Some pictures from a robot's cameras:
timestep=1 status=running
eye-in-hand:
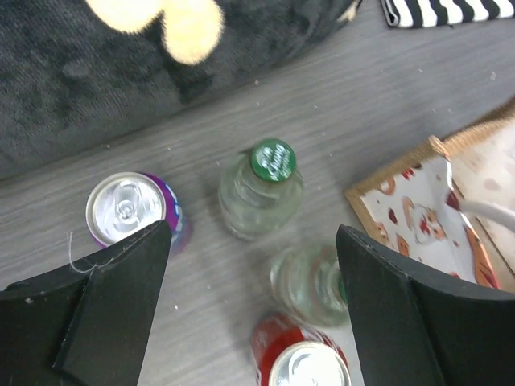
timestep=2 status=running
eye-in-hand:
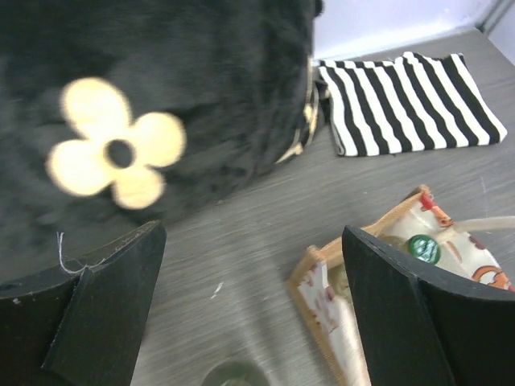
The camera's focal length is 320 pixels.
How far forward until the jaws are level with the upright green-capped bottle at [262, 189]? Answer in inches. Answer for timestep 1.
approx. 1.7 inches
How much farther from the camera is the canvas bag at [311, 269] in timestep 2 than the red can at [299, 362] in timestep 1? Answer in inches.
3.4 inches
